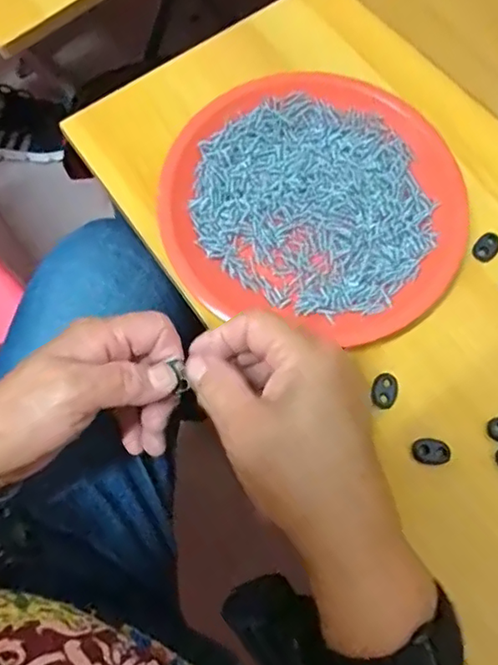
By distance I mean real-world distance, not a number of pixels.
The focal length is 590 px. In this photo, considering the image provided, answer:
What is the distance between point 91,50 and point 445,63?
2.690 ft

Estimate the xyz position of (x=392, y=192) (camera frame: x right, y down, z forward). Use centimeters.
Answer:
(9.7, -9.4, 39.7)

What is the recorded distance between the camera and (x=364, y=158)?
404 mm

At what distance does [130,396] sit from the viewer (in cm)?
29.0

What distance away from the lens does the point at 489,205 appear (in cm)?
40.3

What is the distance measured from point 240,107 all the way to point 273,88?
28 millimetres

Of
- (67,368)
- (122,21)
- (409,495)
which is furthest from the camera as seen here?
(122,21)

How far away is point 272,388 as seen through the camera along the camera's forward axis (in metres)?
0.265

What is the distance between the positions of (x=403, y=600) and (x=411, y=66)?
1.190ft

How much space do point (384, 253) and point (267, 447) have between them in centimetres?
18.7

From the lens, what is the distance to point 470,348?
0.378 meters

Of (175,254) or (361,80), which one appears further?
(361,80)

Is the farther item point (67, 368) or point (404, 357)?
point (404, 357)

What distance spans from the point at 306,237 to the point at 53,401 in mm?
200

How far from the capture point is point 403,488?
35.6 centimetres

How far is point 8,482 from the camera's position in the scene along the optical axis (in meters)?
0.304

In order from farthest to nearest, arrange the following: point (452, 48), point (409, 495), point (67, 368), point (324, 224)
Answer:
point (452, 48) > point (324, 224) > point (409, 495) > point (67, 368)

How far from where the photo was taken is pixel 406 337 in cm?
37.9

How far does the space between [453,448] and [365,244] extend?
139 mm

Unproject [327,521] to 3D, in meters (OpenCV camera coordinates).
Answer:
(0.031, 0.074, 0.233)

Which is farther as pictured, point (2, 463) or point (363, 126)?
point (363, 126)

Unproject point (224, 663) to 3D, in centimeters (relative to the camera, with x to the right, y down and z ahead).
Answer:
(-1.5, 20.0, 35.8)

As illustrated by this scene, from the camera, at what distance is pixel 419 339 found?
379 mm
